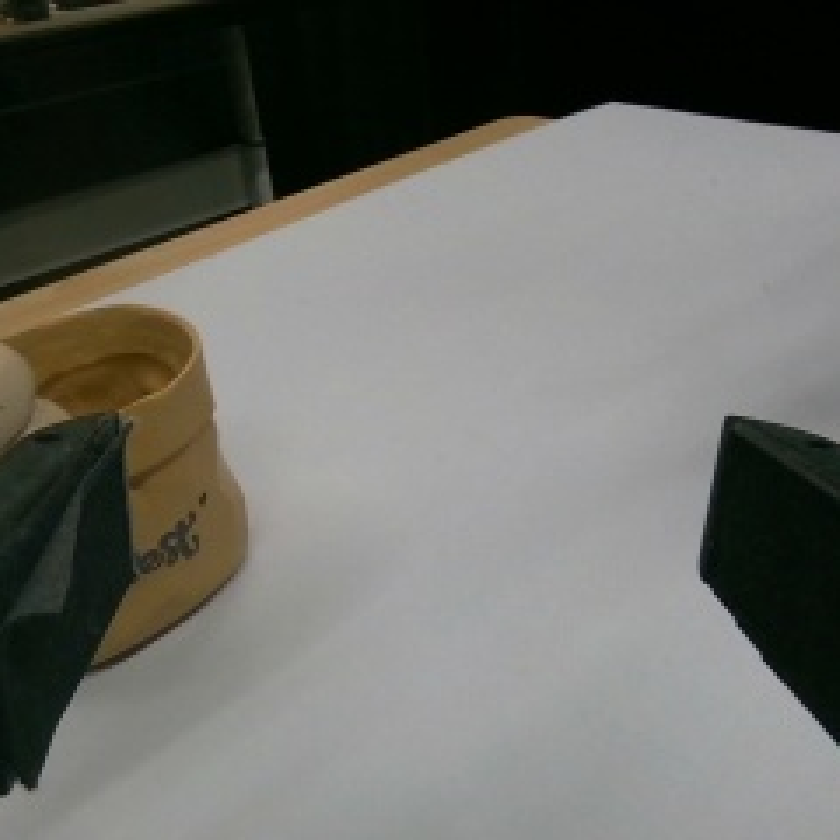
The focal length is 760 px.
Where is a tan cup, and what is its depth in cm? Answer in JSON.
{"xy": [113, 358], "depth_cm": 24.0}
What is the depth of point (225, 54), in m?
1.707
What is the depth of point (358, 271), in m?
0.419
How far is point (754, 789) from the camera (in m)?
0.169
